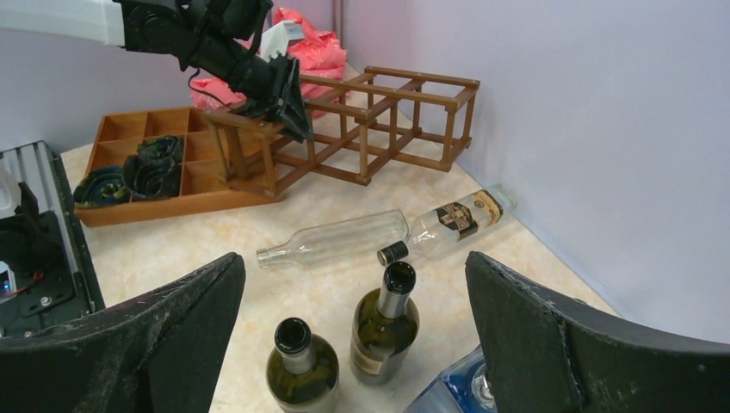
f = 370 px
Quick check: how far is point (236, 271) from point (277, 99)? Use inches. 16.7 inches
What's the straight distance from point (417, 111) over to point (583, 215)? Use inches. 14.2 inches
Compute the norm of the vector from point (494, 325) to point (349, 317). Use inches. 19.9 inches
